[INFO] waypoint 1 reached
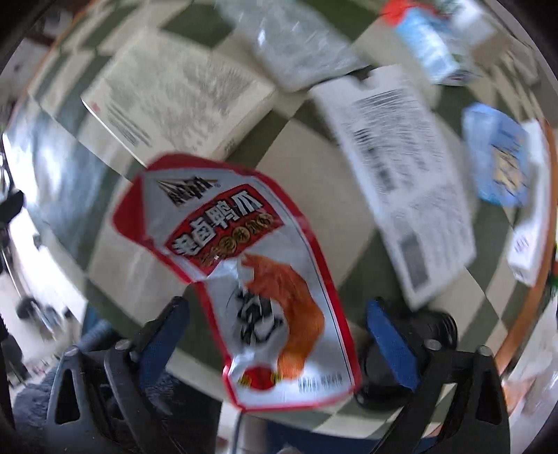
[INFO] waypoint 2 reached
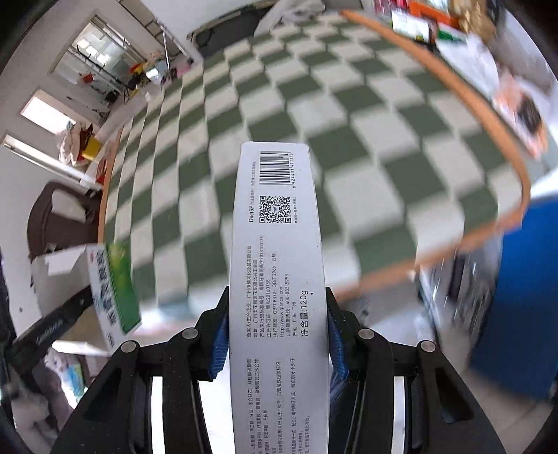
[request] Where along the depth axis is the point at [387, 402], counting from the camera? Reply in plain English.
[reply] In camera coordinates, the point at [387, 402] has a depth of 43 mm.
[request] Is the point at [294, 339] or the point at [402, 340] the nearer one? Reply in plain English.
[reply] Of the point at [402, 340] and the point at [294, 339], the one nearer the lens is the point at [294, 339].
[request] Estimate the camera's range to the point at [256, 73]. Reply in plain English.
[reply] Judging by eye, the point at [256, 73] is 362 mm from the camera.
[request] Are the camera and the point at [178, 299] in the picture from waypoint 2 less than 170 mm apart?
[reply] no
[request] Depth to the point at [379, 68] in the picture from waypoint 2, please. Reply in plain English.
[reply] The z-distance from the camera to the point at [379, 68] in the picture from waypoint 2 is 271 mm.
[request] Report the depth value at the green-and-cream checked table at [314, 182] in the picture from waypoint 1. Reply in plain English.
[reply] The green-and-cream checked table at [314, 182] in the picture from waypoint 1 appears at a camera distance of 114 mm.
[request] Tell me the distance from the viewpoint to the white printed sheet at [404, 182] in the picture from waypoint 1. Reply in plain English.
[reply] Along the camera's viewing axis, the white printed sheet at [404, 182] in the picture from waypoint 1 is 114 mm out.
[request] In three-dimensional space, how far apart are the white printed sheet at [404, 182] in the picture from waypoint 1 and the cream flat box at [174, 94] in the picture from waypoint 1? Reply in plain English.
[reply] Between the white printed sheet at [404, 182] in the picture from waypoint 1 and the cream flat box at [174, 94] in the picture from waypoint 1, the distance is 156 mm.
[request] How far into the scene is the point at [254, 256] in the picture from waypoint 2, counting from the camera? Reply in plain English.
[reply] Looking through the camera, the point at [254, 256] in the picture from waypoint 2 is about 105 mm away.
